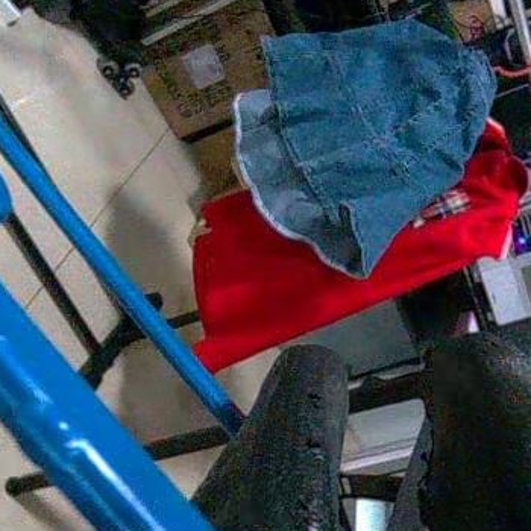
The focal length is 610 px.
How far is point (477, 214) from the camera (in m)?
0.90
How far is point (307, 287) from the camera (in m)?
0.92
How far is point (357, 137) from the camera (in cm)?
89.5
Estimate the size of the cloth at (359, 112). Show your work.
Actual size ≈ 38.9 cm
Opposite edges: (300, 238), (403, 22)
Size in the image = sqrt((403 - 300)^2 + (238 - 22)^2) = 239 px
